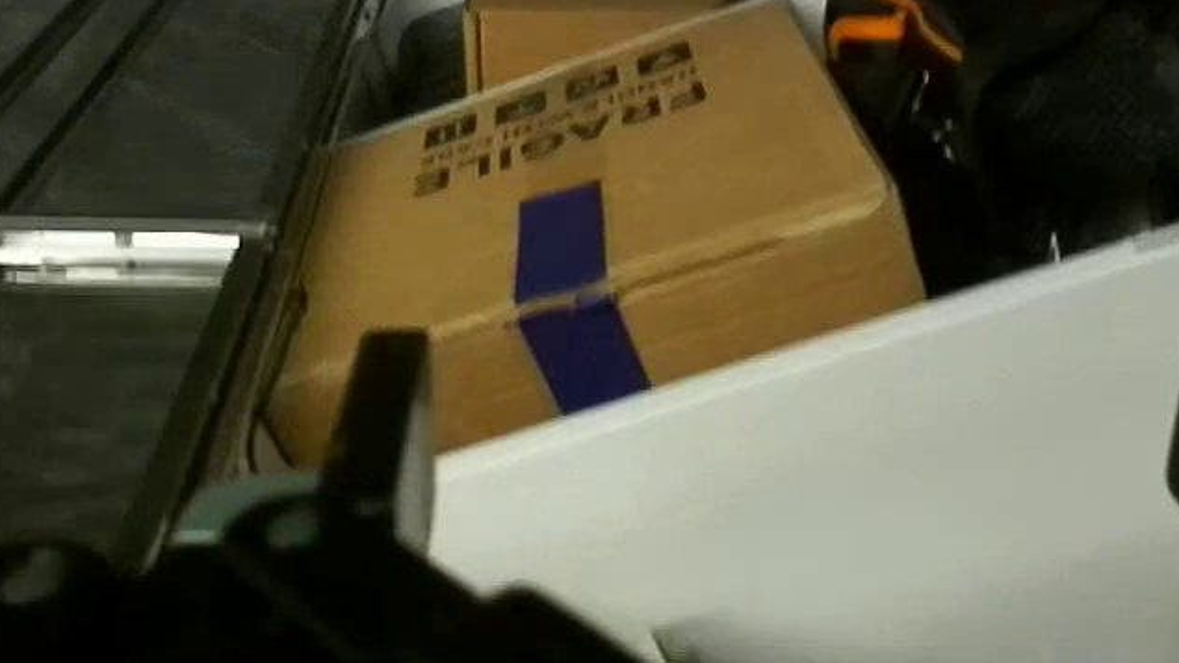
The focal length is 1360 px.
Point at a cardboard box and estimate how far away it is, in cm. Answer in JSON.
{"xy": [747, 160], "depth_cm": 73.0}
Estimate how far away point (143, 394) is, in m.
0.620
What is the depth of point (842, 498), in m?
0.588
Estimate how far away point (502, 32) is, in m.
1.082
